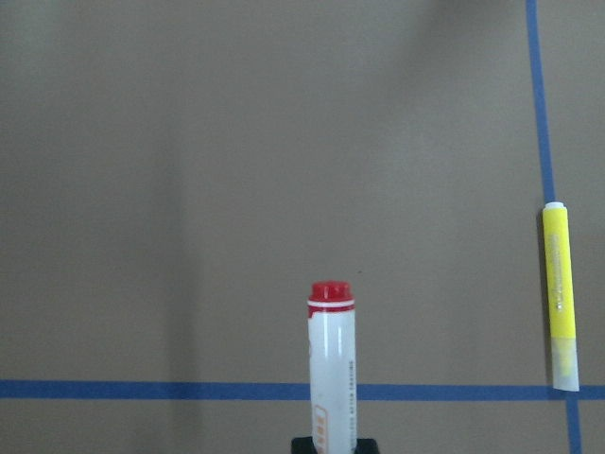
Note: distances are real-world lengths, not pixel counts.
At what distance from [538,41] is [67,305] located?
15.65 inches

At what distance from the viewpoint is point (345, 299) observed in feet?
0.466

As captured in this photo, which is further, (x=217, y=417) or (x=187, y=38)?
(x=187, y=38)

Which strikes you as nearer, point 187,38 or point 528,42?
point 187,38

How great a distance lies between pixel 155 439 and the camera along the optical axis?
0.253 meters

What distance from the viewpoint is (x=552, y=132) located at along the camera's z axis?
343 mm

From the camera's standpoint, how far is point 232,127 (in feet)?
0.965

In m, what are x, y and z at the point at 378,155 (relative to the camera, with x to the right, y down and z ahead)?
(0.054, -0.052, 0.312)

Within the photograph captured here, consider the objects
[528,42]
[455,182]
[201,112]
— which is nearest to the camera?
[201,112]

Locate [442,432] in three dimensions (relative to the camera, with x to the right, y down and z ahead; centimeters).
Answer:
(9.1, 13.2, 28.4)

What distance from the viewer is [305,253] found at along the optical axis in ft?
0.949

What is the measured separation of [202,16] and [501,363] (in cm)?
31.5

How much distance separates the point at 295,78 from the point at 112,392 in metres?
0.233

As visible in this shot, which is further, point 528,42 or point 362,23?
point 528,42

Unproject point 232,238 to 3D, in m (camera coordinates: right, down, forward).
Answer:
(-0.045, 0.006, 0.281)

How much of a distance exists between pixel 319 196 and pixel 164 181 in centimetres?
10.2

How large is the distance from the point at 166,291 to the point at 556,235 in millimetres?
270

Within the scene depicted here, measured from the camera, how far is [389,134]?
12.47 inches

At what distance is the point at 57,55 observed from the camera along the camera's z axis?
0.921ft

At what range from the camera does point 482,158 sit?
1.075 feet

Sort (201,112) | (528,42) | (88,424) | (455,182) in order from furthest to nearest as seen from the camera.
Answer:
1. (528,42)
2. (455,182)
3. (201,112)
4. (88,424)

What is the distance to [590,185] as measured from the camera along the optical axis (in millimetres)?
341

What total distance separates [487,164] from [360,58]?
0.123 metres
